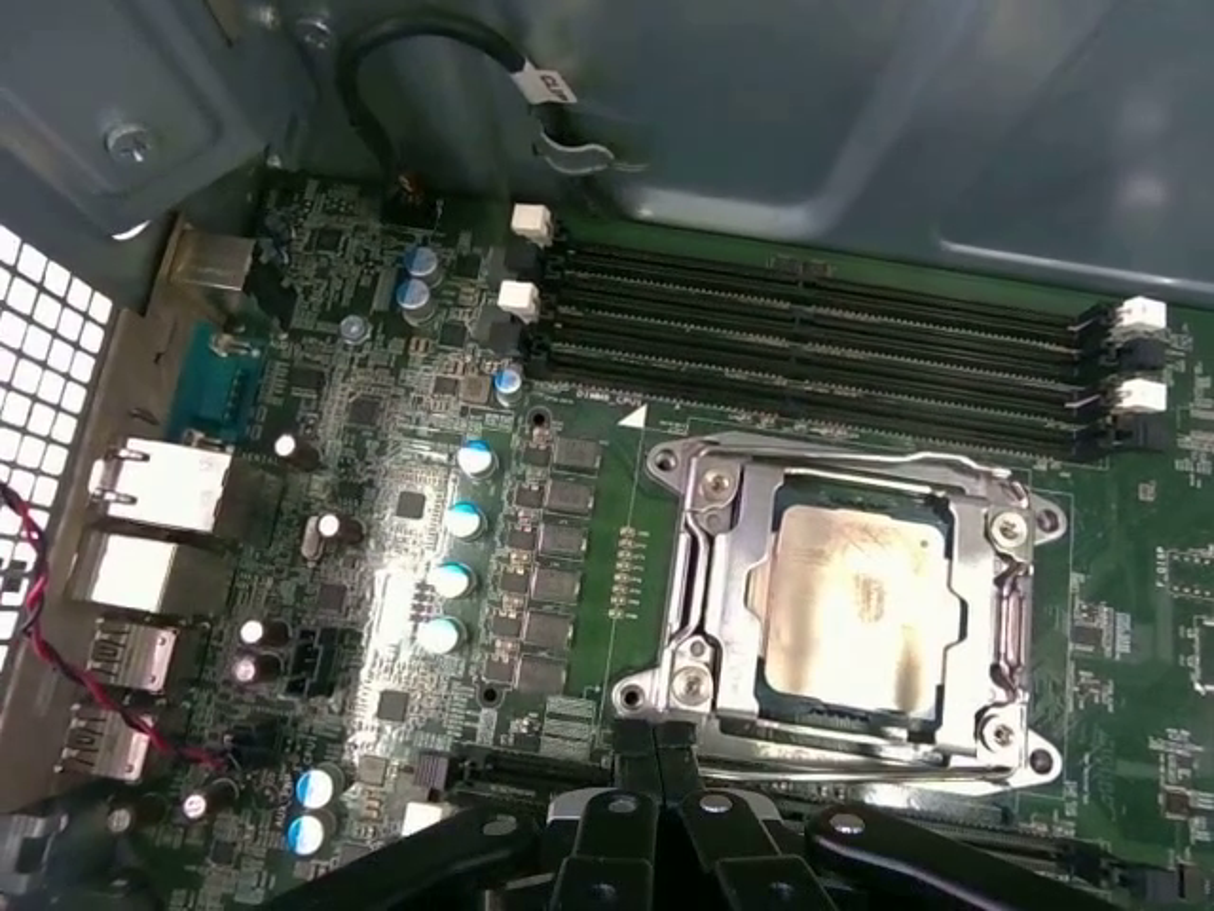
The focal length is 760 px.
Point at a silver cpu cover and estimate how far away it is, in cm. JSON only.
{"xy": [848, 608], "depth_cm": 16.9}
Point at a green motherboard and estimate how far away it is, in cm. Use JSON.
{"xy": [386, 407], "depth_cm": 18.5}
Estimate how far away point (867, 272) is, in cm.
19.4
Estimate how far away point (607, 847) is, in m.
0.099
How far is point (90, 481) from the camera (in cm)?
14.8
